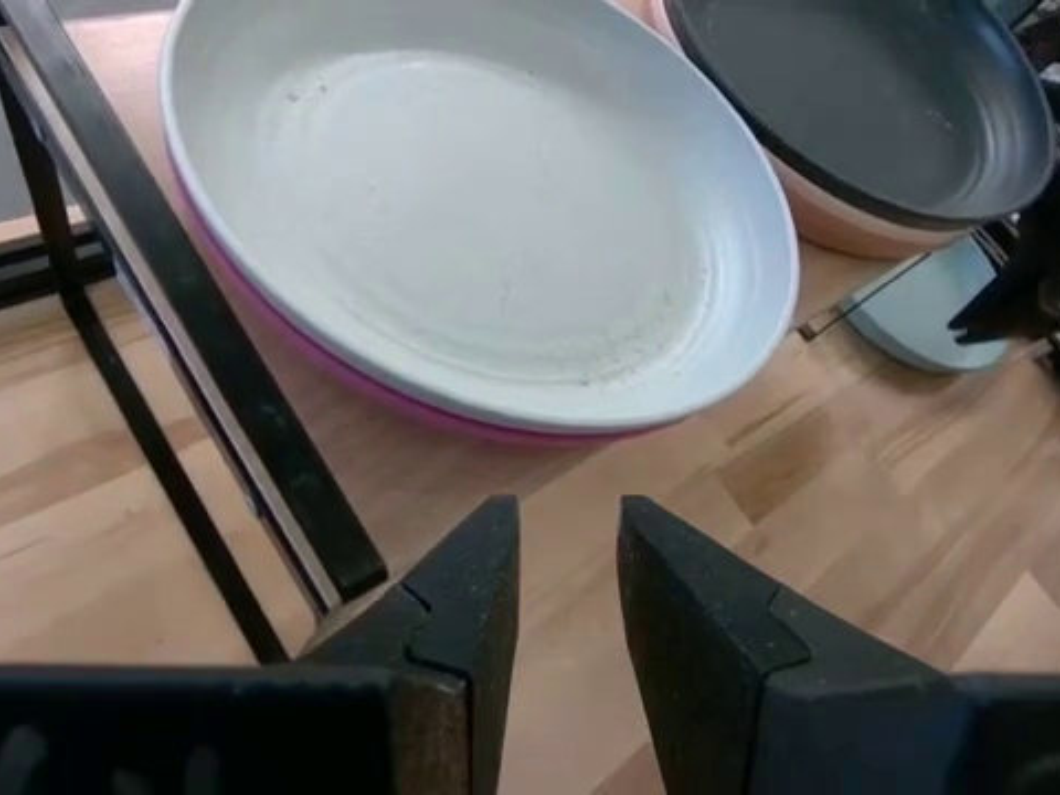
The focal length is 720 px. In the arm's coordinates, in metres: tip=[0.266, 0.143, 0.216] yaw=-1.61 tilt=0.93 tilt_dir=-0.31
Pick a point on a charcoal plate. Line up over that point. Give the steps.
Charcoal plate: at (862, 89)
Where the gripper would land: (348, 715)
Error right in the image: about 0.192 m
Error up in the image: about 0.274 m
Image right, in the arm's axes = (cos(yaw), sin(yaw)) = (cos(-1.61), sin(-1.61)) = (-0.039, -0.999)
Image up, in the arm's axes = (-sin(yaw), cos(yaw)) = (0.999, -0.039)
Move = error right * image right + error up * image up = 0.192 * (-0.039, -0.999) + 0.274 * (0.999, -0.039) = (0.266, -0.202) m
Goal = tip + move = (0.266, 0.143) + (0.266, -0.202) = (0.532, -0.059) m
Distance to move = sqrt(0.266^2 + (-0.202)^2) = 0.334 m
Lined up already (within 0.02 m)? 0.334 >= 0.02, so no
